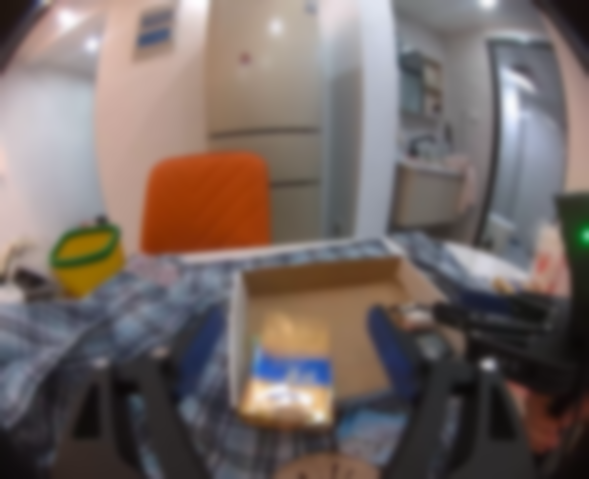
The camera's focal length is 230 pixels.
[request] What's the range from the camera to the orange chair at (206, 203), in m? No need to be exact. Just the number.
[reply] 0.5
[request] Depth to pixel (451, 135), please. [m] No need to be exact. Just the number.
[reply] 1.5
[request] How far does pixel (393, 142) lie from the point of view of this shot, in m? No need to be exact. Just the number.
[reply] 1.1
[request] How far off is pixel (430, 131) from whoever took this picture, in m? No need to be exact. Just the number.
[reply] 1.5
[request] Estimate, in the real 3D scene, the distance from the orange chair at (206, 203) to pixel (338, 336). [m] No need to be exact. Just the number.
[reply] 0.4
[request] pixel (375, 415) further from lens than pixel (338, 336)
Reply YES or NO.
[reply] NO
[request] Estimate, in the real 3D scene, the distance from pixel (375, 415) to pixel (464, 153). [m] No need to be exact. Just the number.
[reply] 2.2
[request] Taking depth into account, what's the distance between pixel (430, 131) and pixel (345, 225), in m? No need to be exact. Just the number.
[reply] 1.3
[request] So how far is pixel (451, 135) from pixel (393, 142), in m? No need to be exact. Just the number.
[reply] 1.1
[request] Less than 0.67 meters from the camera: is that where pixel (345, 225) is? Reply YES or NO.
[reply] NO
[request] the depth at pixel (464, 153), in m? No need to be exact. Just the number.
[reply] 1.5
